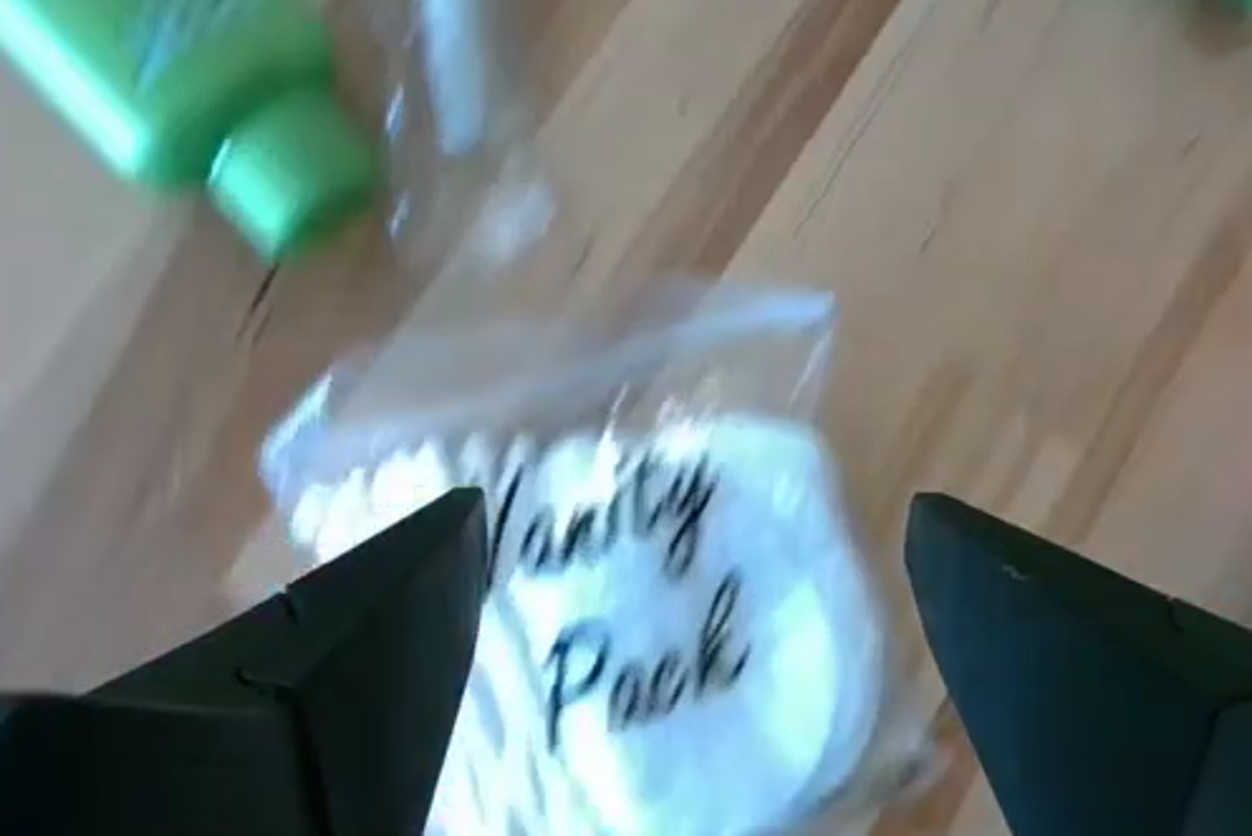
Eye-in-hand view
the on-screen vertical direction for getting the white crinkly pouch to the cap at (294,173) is up
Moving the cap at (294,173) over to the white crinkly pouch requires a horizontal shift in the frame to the right.
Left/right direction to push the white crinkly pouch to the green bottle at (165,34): left.
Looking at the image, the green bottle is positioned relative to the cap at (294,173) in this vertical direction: up.
